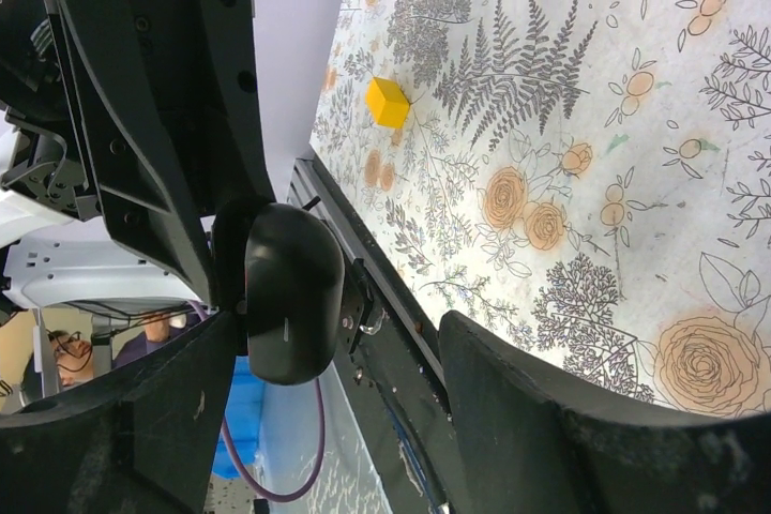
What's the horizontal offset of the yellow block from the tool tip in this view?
1.7 inches right
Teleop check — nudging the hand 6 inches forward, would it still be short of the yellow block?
yes
